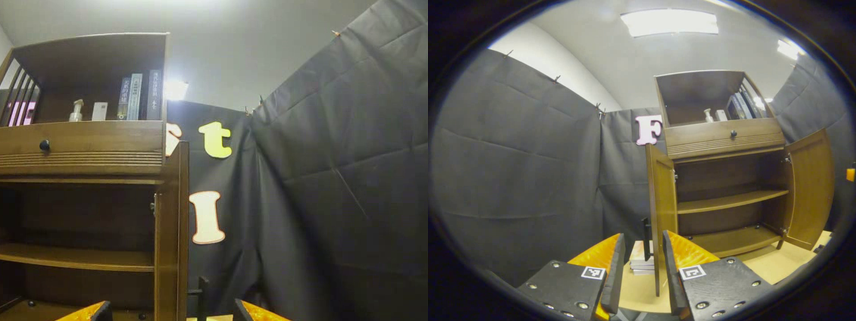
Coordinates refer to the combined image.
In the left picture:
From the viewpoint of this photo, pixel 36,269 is 64 cm away.
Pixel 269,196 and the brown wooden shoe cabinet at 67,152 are 102 cm apart.
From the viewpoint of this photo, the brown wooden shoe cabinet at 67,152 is 49 cm away.
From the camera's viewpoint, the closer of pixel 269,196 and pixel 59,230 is pixel 59,230.
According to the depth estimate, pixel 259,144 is 151 cm from the camera.
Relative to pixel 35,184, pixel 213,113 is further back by 116 cm.
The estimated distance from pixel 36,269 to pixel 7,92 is 77 cm.
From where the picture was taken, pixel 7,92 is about 60 cm away.
